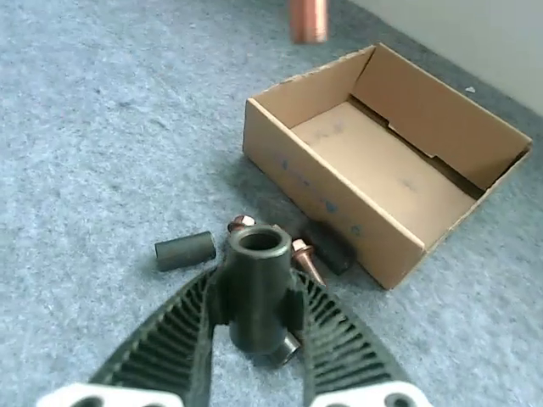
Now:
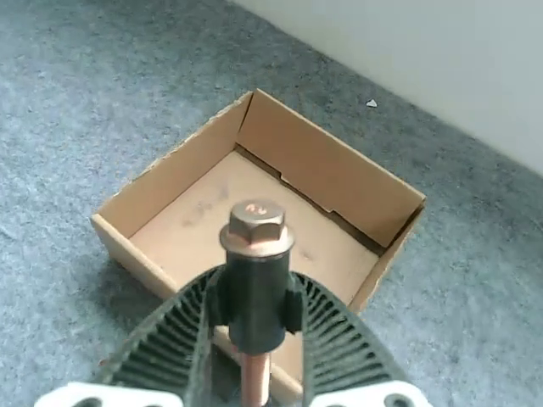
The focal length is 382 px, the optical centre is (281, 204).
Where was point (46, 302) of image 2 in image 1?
[189, 175]
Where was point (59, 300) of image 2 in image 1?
[200, 176]
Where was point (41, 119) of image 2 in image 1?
[191, 55]
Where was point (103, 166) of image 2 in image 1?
[237, 94]
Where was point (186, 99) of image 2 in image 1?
[307, 60]
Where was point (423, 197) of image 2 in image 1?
[530, 140]
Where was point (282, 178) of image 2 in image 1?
[390, 126]
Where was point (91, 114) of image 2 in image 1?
[230, 57]
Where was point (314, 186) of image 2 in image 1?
[419, 133]
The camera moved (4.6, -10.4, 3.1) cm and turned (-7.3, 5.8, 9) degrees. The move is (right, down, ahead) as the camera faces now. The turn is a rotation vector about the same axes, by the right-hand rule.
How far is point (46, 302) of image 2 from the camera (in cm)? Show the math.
Match in image 1: (189, 175)
Lens distortion: small
Corrected for the turn = (189, 175) rotated by (7.3, -5.8, -9) degrees = (138, 143)
Shift in y = 143 - 302 = -159 px
Pixels from centre = 143 - 204 = -61 px
Depth = (focal length * move down - pixels from centre * move ahead) / shift = (382 * (-10.4) - (-61) * 3.1) / (-159) = (-3972.8 - (-189.1)) / (-159) = -3783.7 / (-159) = 23.8 cm
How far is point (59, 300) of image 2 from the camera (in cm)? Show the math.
Match in image 1: (200, 176)
Lens distortion: small
Corrected for the turn = (200, 176) rotated by (7.3, -5.8, -9) degrees = (150, 142)
Shift in y = 142 - 300 = -158 px
Pixels from centre = 142 - 204 = -62 px
Depth = (focal length * move down - pixels from centre * move ahead) / shift = (382 * (-10.4) - (-62) * 3.1) / (-158) = (-3972.8 - (-192.2)) / (-158) = -3780.6 / (-158) = 23.9 cm
